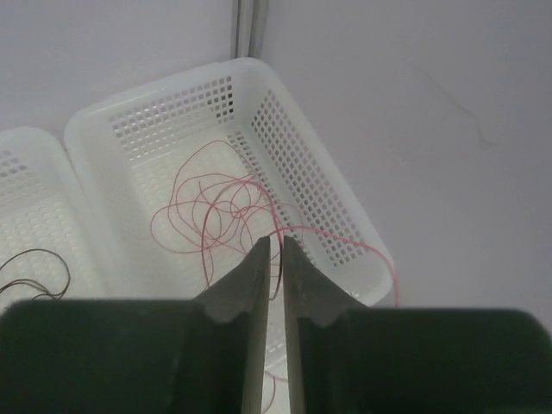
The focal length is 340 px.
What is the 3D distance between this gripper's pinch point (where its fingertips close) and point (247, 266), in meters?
0.04

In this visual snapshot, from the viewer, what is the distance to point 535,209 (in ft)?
0.73

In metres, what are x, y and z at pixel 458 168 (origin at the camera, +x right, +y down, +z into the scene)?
(0.142, -0.034, 0.262)

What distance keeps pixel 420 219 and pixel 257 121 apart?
0.940ft

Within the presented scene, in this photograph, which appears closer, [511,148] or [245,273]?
[245,273]

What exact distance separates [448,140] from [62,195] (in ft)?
1.50

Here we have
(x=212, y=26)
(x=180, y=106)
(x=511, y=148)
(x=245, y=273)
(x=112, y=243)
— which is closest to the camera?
(x=245, y=273)

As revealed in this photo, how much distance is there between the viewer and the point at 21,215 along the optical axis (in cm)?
43.1

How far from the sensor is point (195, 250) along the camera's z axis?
454mm

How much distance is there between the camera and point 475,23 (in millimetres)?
204

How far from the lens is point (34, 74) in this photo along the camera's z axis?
34.2 cm

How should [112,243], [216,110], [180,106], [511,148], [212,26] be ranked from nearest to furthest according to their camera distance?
[511,148] → [112,243] → [212,26] → [180,106] → [216,110]

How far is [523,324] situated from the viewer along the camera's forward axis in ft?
0.11

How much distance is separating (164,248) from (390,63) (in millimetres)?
341

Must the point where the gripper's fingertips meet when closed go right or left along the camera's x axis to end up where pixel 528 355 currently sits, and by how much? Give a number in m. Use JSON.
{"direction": "right", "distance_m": 0.025}

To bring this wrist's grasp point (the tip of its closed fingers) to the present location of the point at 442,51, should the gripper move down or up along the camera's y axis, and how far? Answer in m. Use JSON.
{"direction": "up", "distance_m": 0.129}

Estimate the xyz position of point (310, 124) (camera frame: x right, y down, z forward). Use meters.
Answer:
(0.043, -0.113, 0.438)

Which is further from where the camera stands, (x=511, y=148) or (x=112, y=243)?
(x=112, y=243)

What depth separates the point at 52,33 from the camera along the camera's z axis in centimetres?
31.5

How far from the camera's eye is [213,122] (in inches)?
20.10

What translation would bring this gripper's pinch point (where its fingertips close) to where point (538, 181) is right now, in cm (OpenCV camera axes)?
(16.8, -3.7, 6.3)

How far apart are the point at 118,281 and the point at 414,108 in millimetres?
318

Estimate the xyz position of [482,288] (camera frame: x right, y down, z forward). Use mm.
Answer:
(181, 68, 294)

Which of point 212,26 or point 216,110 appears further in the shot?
point 216,110

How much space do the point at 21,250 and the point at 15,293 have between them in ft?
0.17

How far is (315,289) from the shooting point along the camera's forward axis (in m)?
0.09

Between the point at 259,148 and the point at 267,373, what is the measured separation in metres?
0.32
